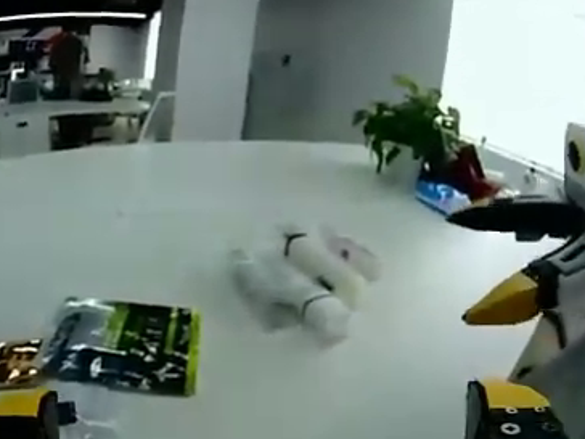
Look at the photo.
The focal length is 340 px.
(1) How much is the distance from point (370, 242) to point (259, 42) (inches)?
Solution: roughly 145.2 inches
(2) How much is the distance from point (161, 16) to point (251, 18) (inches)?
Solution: roughly 34.1 inches
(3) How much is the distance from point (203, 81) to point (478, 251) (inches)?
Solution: roughly 106.2 inches
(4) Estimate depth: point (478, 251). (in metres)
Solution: roughly 0.658 metres
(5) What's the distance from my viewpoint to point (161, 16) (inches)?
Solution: roughly 104.6 inches
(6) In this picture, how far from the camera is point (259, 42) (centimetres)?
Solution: roughly 359.7 centimetres
